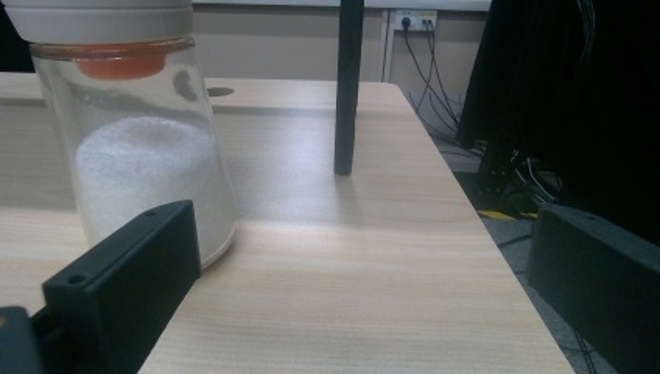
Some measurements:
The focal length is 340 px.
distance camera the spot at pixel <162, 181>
It's about 0.129 m away.
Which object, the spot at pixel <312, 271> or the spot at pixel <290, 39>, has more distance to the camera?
The spot at pixel <290, 39>, by depth.
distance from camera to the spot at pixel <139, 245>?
0.067 m, roughly.
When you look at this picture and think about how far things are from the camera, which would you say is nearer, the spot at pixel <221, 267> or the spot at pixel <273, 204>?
Looks like the spot at pixel <221, 267>.
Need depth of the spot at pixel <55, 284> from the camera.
Looks like 0.054 m.
